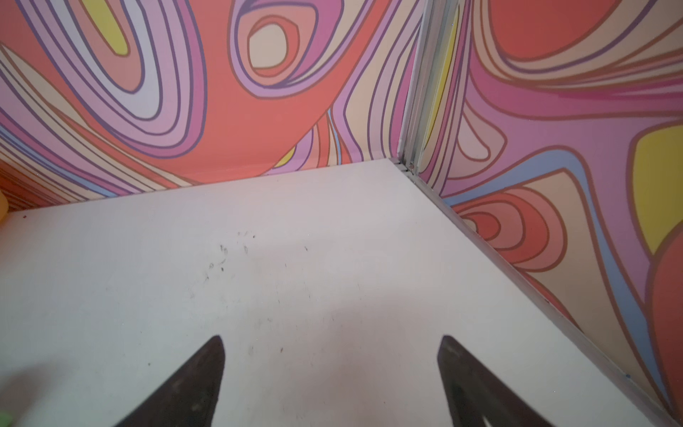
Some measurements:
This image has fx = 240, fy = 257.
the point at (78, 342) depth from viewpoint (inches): 8
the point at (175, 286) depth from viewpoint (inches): 10
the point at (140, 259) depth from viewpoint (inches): 11
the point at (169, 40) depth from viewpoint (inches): 13
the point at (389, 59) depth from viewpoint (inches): 16
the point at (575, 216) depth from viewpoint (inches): 9
